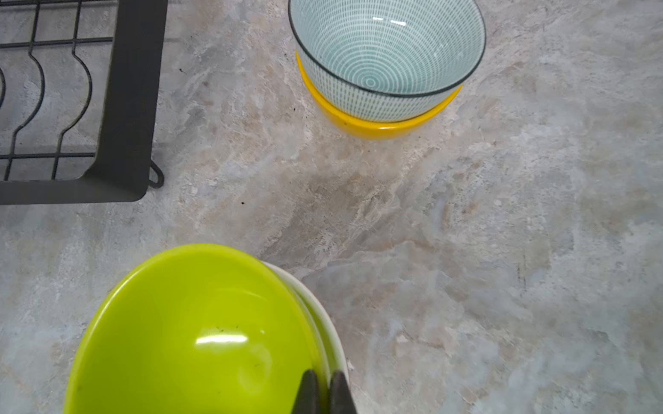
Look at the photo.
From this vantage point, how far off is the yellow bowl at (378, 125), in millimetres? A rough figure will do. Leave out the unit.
181

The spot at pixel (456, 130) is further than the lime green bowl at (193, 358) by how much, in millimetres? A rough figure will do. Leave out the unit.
118

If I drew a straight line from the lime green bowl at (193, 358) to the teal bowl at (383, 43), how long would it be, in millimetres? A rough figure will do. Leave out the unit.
229

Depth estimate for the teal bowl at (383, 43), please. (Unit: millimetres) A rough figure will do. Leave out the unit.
226

